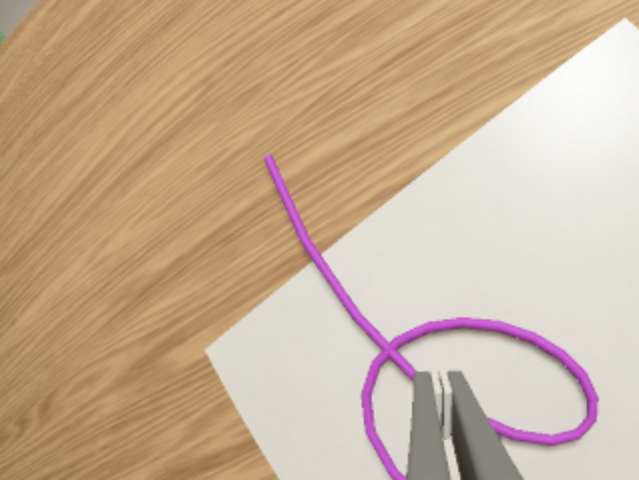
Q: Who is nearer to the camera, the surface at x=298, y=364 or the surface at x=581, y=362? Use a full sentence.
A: Of the surface at x=298, y=364 and the surface at x=581, y=362, the camera is closer to the surface at x=581, y=362.
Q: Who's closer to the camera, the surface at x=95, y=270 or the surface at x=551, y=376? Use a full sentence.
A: Depth-wise, of the surface at x=95, y=270 and the surface at x=551, y=376, the nearer is the surface at x=551, y=376.
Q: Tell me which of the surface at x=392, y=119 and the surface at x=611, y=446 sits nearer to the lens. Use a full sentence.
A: Of the surface at x=392, y=119 and the surface at x=611, y=446, the lower depth value goes to the surface at x=611, y=446.
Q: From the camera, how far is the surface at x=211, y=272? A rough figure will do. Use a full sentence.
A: By my estimate, the surface at x=211, y=272 is 35 cm from the camera.
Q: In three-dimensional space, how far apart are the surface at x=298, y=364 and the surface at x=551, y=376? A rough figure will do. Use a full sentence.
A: The distance separating the surface at x=298, y=364 and the surface at x=551, y=376 is roughly 16 cm.
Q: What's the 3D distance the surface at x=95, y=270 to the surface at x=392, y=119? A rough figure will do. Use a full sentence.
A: The distance from the surface at x=95, y=270 to the surface at x=392, y=119 is 29 cm.
